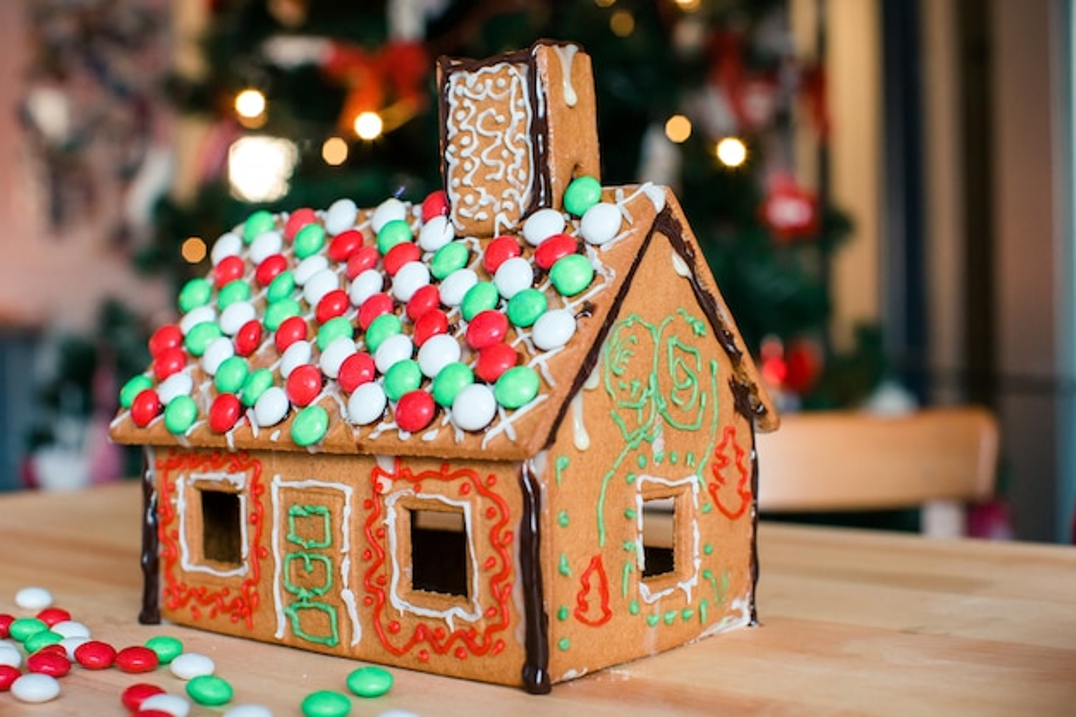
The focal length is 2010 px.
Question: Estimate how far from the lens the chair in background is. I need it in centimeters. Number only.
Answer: 212

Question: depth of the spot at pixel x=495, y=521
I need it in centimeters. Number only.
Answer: 123

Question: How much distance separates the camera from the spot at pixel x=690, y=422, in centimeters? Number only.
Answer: 134

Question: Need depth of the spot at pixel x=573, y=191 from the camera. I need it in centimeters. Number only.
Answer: 131

